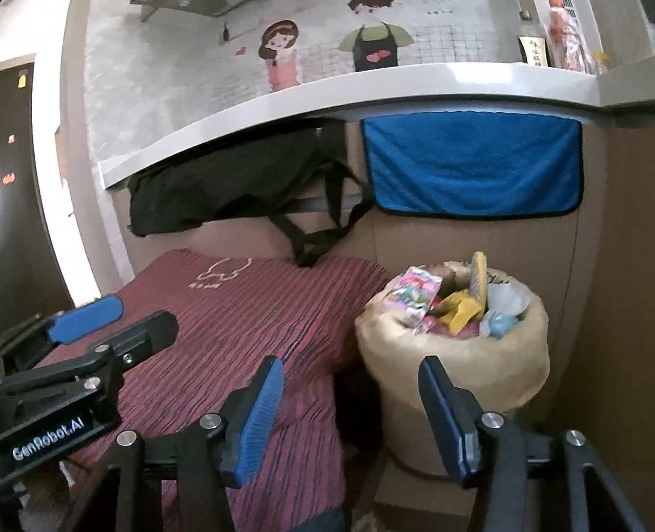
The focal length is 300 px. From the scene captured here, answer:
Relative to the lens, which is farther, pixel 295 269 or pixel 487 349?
pixel 295 269

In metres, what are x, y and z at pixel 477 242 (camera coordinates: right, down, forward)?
(0.248, -0.042, 0.456)

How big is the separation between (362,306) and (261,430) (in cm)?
41.4

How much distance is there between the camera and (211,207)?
65.6cm

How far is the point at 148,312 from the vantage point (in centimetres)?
49.7

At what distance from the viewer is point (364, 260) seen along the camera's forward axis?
551 millimetres

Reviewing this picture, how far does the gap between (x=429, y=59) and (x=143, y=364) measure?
1120 millimetres

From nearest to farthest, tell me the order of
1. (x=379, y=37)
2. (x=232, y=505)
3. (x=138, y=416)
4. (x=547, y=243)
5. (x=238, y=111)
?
(x=232, y=505)
(x=138, y=416)
(x=547, y=243)
(x=238, y=111)
(x=379, y=37)

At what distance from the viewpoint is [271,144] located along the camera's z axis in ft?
1.756

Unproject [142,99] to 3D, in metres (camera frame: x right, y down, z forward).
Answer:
(-0.767, -0.685, 0.914)

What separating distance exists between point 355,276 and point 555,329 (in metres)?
0.404

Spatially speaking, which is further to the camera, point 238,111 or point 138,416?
point 238,111

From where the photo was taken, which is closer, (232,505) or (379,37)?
(232,505)

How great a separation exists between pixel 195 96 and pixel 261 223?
1.021m

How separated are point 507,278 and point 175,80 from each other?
1451mm

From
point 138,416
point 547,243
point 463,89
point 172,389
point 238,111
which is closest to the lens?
point 138,416

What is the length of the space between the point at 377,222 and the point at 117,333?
46.1 centimetres

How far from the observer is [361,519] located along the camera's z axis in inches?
14.69

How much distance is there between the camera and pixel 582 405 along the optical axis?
338 mm

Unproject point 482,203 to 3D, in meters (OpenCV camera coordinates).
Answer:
(0.239, -0.101, 0.416)

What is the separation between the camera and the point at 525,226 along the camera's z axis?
1.336 feet

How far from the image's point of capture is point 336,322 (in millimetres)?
428

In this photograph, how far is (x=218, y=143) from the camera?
1.990 feet
